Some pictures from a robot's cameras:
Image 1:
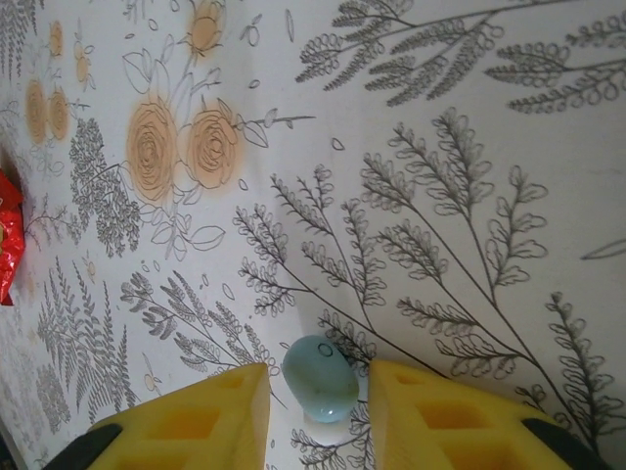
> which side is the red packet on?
Left.
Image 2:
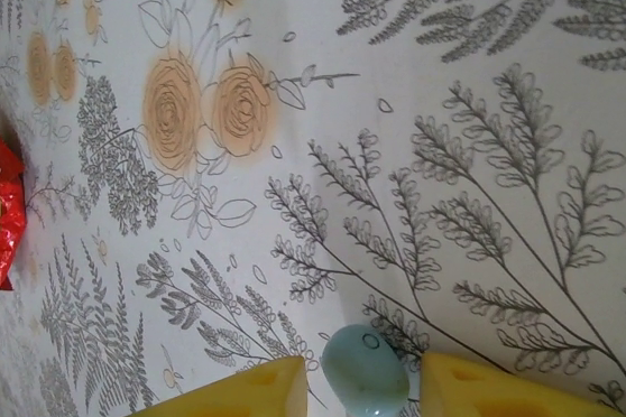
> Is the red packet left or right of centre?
Left.
